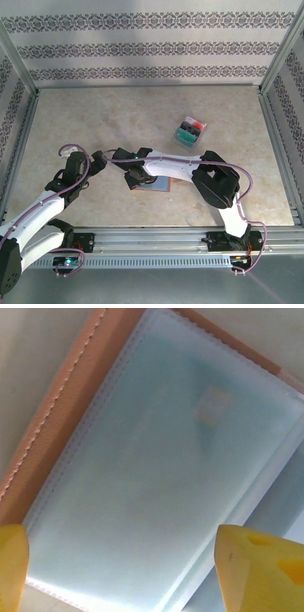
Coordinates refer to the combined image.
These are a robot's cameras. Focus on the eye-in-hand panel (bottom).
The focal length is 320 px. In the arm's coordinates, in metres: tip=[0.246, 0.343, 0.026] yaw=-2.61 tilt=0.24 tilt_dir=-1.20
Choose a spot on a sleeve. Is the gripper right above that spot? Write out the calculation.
Sleeve: pixel (170, 465)
Spot straight below the gripper: (121, 522)
Offset right in the image ≈ 0.015 m
Offset up in the image ≈ 0.020 m
Image right, in the arm's axes = (cos(yaw), sin(yaw)) = (cos(-2.61), sin(-2.61)) = (-0.862, -0.507)
Image up, in the arm's axes = (-sin(yaw), cos(yaw)) = (0.507, -0.862)
Move = offset right × image right + offset up × image up = 0.015 × (-0.862, -0.507) + 0.020 × (0.507, -0.862) = (-0.003, -0.025) m
New position = tip + move = (0.246, 0.343) + (-0.003, -0.025) = (0.243, 0.318) m
Distance to move = √((-0.003)² + (-0.025)²) = 0.025 m
Lined up (within 0.02 m)? 0.025 ≥ 0.02, so no
